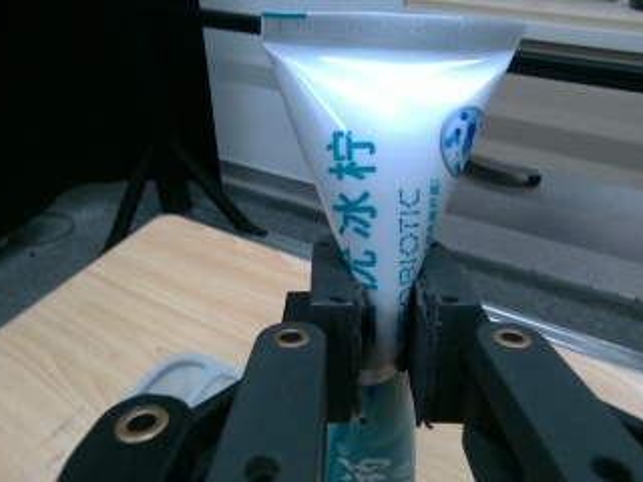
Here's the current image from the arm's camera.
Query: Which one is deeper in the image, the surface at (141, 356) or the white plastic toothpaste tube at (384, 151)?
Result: the surface at (141, 356)
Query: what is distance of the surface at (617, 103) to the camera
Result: approximately 110.2cm
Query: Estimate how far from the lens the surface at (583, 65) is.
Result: approximately 81.8cm
